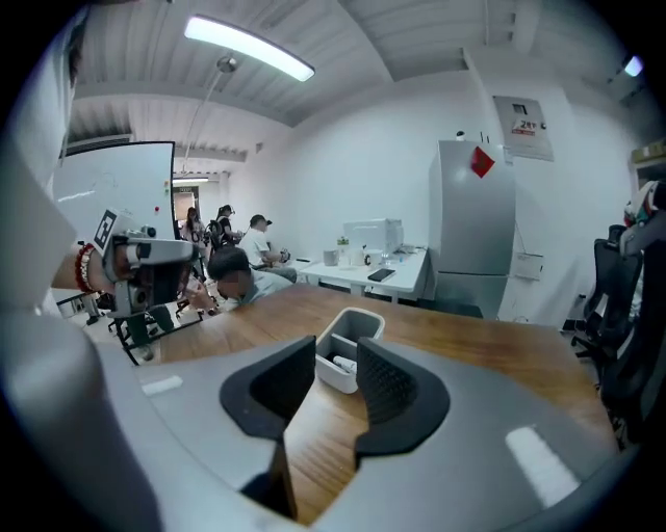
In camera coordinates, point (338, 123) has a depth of 1686 mm.
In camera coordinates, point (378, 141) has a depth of 1479 mm.
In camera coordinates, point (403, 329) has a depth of 366 mm.
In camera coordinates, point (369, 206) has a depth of 1723 mm.
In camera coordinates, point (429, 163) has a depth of 1249 mm.
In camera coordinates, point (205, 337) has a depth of 341 mm.
